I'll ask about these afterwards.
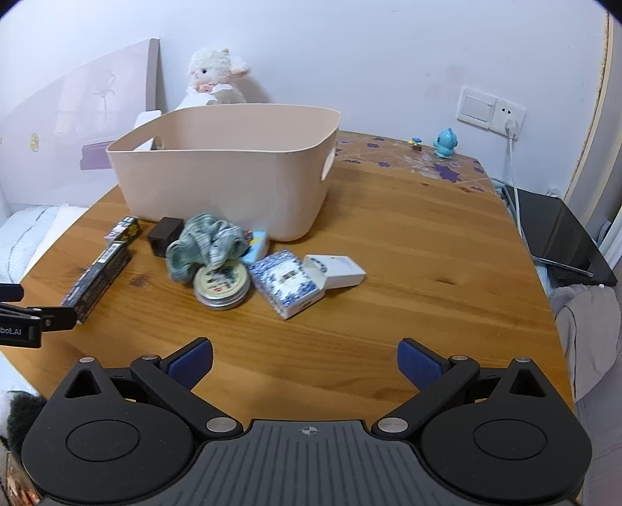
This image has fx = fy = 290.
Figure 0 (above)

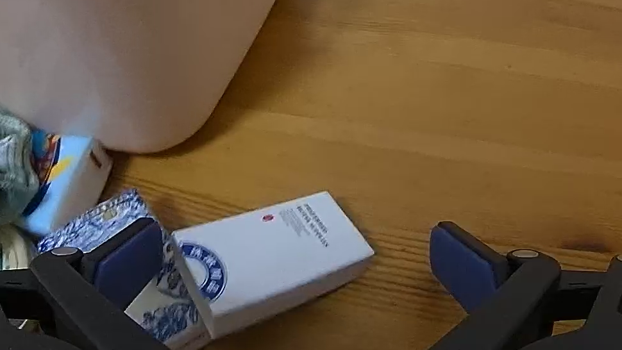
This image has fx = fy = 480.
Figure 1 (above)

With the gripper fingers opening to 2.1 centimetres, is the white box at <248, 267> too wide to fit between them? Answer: Yes.
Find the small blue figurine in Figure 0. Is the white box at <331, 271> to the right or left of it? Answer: Left.
